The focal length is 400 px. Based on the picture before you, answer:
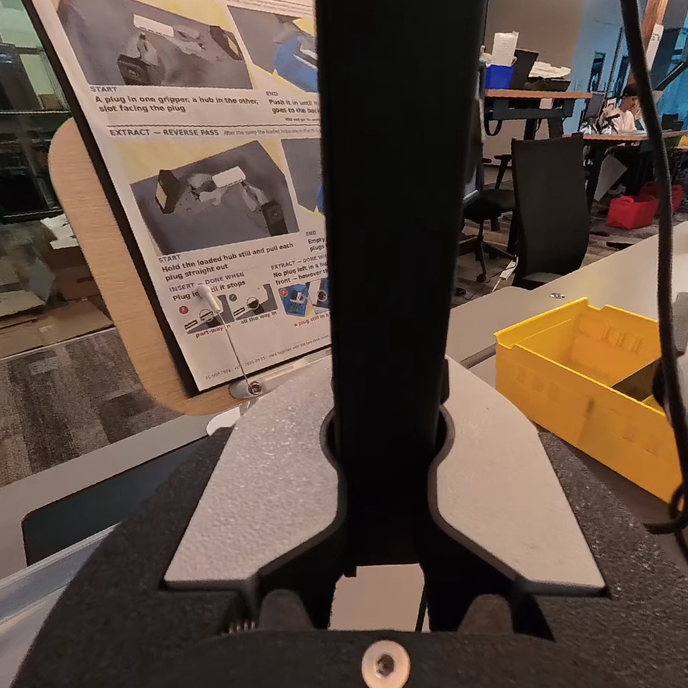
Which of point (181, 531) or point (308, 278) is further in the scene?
point (308, 278)

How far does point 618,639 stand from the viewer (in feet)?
0.156

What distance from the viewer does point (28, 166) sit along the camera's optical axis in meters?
5.546

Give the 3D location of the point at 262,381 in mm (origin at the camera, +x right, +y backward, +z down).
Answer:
(-68, -361, 35)

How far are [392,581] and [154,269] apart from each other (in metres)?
0.323

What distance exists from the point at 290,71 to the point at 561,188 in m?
1.354

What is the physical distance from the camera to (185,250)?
35.1 centimetres

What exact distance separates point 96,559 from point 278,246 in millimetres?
347

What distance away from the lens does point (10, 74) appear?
5.272 meters

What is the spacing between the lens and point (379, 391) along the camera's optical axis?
76mm

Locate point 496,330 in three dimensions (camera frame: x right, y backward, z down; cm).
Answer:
(29.3, -73.7, -2.4)

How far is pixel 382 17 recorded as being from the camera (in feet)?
0.174

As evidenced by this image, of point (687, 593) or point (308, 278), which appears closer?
point (687, 593)

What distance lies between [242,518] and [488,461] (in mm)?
50

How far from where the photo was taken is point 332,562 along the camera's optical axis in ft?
0.230

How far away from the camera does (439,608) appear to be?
0.254 metres
